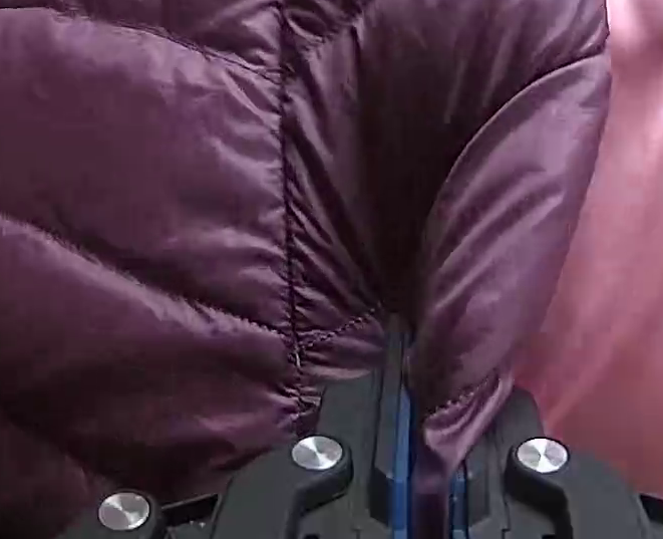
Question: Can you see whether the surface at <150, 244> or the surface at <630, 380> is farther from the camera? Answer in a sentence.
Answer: Of the surface at <150, 244> and the surface at <630, 380>, the more distant from the viewpoint is the surface at <150, 244>.

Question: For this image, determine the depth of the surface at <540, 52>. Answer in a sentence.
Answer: The distance between the lens and the surface at <540, 52> is 0.095 m.

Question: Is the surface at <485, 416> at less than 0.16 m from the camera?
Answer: yep

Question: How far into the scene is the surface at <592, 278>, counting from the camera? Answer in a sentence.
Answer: The surface at <592, 278> appears at a camera distance of 0.094 m.

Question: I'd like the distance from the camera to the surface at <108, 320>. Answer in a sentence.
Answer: Seen from the camera, the surface at <108, 320> lies at a depth of 0.112 m.

